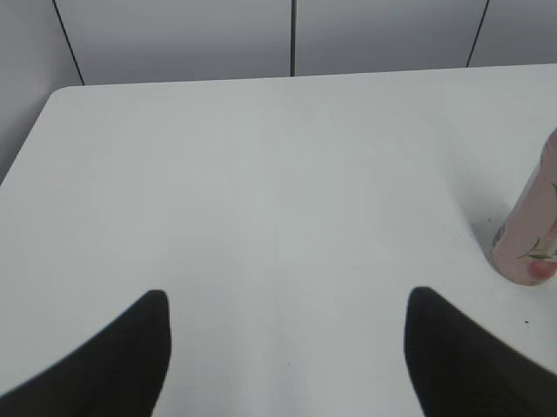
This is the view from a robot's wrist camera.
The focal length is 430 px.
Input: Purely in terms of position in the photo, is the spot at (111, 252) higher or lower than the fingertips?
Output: higher
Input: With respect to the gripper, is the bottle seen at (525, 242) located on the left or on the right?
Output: right
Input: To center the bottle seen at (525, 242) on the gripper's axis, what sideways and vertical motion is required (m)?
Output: right by 0.212 m, then down by 0.100 m
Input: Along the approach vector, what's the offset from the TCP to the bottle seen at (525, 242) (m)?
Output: 0.241 m
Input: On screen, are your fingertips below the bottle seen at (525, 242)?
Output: yes
